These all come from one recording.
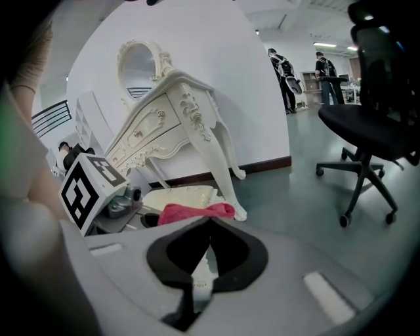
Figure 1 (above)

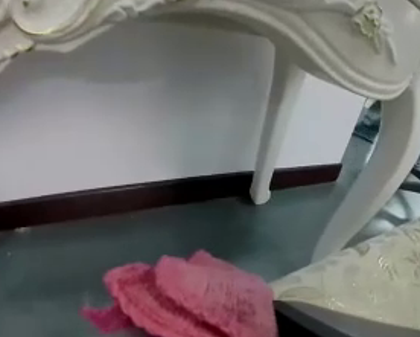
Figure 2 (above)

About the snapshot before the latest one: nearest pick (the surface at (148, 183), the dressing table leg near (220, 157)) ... the dressing table leg near (220, 157)
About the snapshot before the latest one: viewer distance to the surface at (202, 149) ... 357 mm
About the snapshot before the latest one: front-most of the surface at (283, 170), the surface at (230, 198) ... the surface at (230, 198)
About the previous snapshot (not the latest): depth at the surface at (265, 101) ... 543 mm
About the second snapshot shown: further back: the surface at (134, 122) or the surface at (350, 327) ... the surface at (134, 122)
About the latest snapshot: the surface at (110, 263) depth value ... 604 mm
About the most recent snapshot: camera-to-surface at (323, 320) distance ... 67 mm
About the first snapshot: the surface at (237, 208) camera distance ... 537 mm
